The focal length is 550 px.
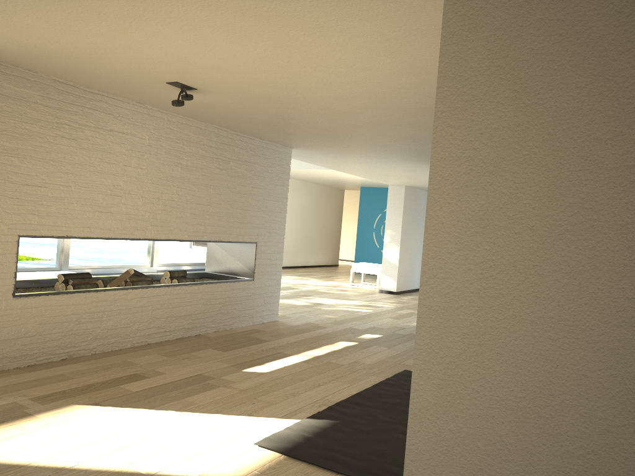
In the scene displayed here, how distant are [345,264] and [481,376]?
608 inches

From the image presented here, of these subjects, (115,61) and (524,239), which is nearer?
(524,239)

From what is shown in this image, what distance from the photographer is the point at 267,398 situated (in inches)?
136

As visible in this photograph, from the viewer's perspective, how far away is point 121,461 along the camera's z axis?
2.42 m

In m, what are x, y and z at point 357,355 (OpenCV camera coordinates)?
(0.35, 1.09, 4.83)

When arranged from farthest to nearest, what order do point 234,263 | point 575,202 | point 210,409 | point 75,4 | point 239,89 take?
point 234,263 > point 239,89 > point 210,409 > point 75,4 > point 575,202

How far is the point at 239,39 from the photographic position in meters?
2.60

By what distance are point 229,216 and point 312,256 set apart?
9203 mm

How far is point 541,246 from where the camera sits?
4.77 feet

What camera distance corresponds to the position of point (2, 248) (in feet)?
11.4

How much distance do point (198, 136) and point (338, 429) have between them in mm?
2983

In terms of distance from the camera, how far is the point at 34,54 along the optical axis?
3.16 meters

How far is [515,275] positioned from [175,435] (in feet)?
6.54

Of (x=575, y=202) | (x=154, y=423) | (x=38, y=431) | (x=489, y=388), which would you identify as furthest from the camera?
(x=154, y=423)

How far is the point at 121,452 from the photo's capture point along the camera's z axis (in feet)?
8.23

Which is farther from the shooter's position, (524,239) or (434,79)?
(434,79)

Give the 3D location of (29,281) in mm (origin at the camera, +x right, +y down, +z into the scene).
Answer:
(-2273, 401, 4338)

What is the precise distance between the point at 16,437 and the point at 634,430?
8.35ft

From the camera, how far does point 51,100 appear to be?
370 cm

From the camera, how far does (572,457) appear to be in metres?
1.40

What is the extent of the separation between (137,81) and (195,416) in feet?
7.07

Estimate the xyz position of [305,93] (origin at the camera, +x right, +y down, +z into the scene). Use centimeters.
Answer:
(-8, -89, 356)
